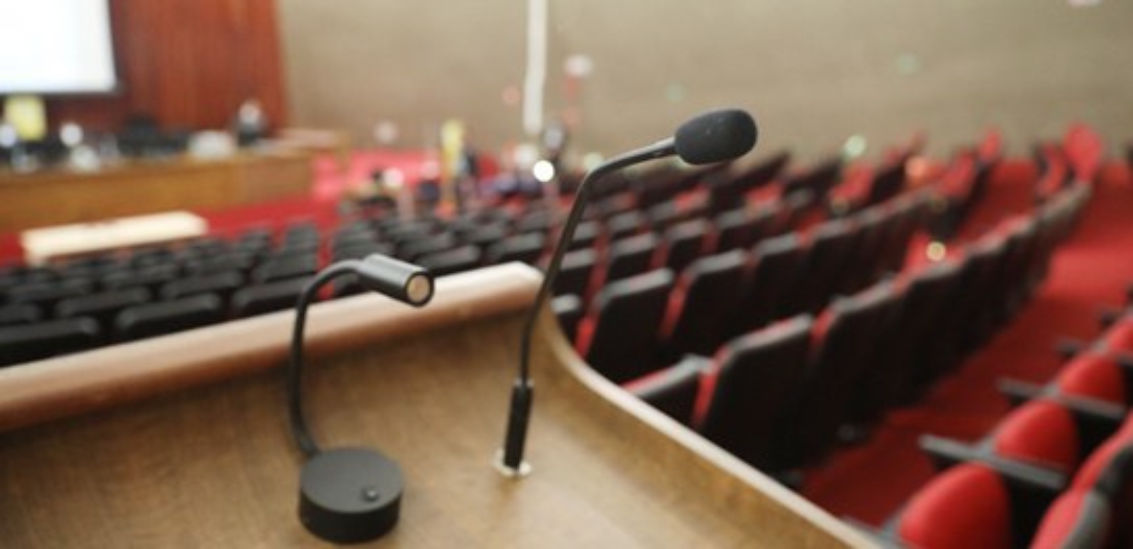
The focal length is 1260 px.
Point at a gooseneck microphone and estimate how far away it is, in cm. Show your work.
Pixel: (693, 151)
Opposite edges: (497, 464), (722, 109)
Size in the image = √((722 - 497)² + (464 - 109)²) = 420 px
Actual size ≈ 36.7 cm
Distance = focal length × actual size / size in the image = 1260 × 36.7 / 420 = 110.1 cm
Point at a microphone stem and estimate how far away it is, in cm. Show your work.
Pixel: (549, 282)
Opposite edges: (503, 470), (616, 157)
Size in the image = √((616 - 503)² + (470 - 157)²) = 333 px
Actual size ≈ 32.3 cm
Distance = focal length × actual size / size in the image = 1260 × 32.3 / 333 = 122.2 cm
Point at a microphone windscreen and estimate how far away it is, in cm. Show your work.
Pixel: (716, 136)
Opposite edges: (675, 147), (754, 126)
Size in the image = √((754 - 675)² + (147 - 126)²) = 82 px
Actual size ≈ 7.1 cm
Distance = focal length × actual size / size in the image = 1260 × 7.1 / 82 = 109.1 cm
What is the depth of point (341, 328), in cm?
127.4
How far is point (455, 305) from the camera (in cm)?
135.8
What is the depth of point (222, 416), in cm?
119.4
